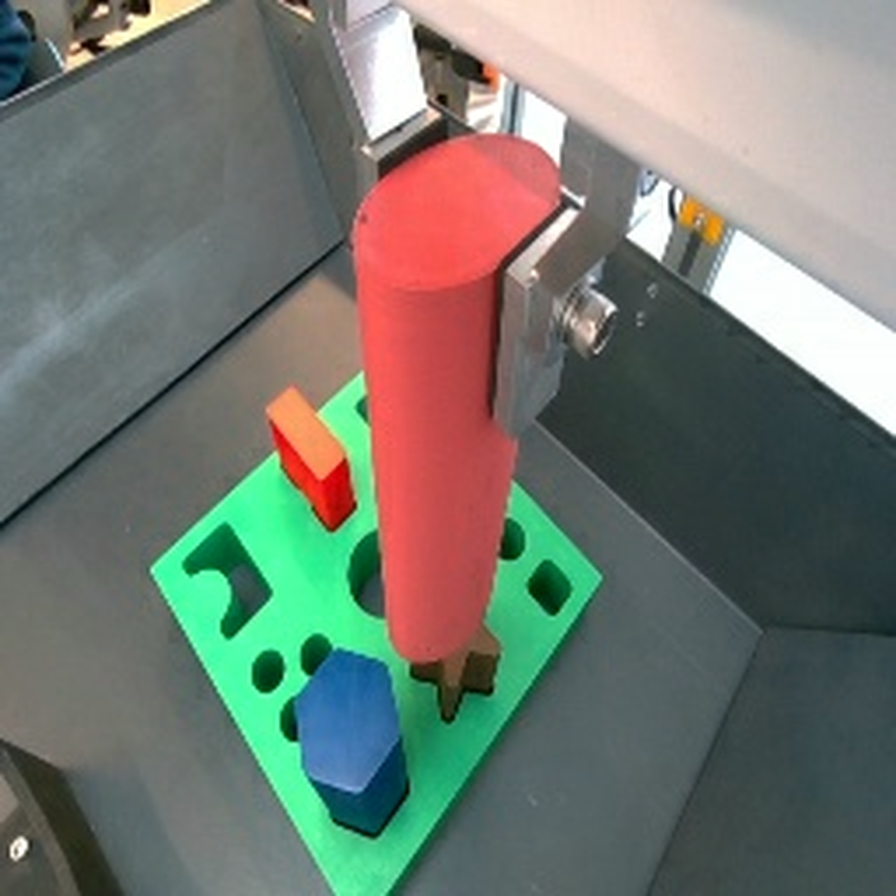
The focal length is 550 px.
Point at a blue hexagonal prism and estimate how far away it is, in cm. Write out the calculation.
Pixel: (348, 715)
Opposite edges: (304, 749), (401, 735)
Span in pixels = sqrt((401 - 304)^2 + (749 - 735)^2) = 98 px
True span ≈ 4.3 cm
Depth = focal length * true span / span in pixels = 550 * 4.3 / 98 = 24.1 cm
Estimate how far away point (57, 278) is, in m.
0.46
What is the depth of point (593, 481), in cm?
48.4
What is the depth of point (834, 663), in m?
0.37
